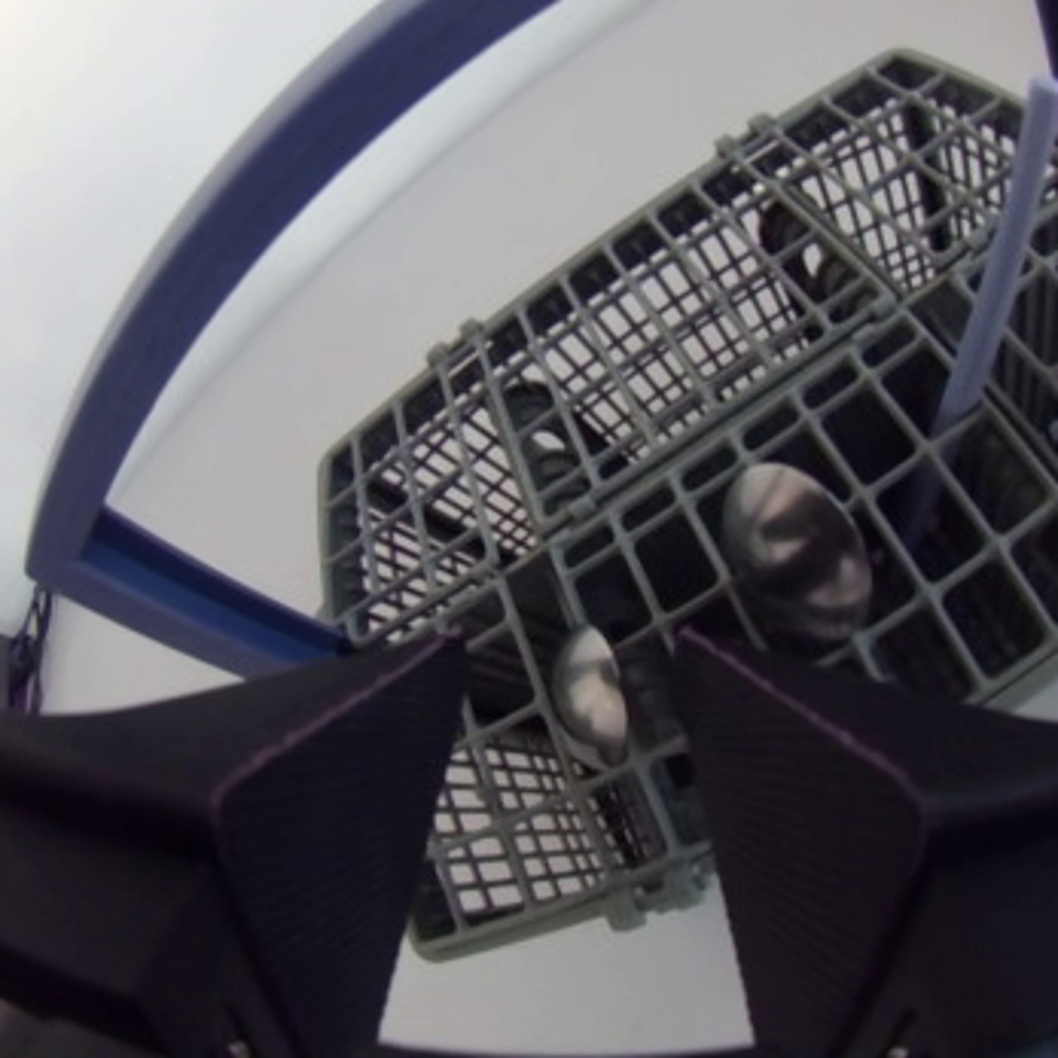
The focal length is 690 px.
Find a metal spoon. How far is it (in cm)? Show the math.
Pixel: (791, 538)
Edges: (748, 591), (847, 514)
Apparent span = √((847 − 748)² + (591 − 514)²) = 125 px
Real span ≈ 1.9 cm
Distance from the camera = focal length × real span ÷ apparent span = 690 × 1.9 ÷ 125 = 10.5 cm
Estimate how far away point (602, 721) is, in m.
0.115
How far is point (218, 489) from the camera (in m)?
0.484
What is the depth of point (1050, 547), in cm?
9.5
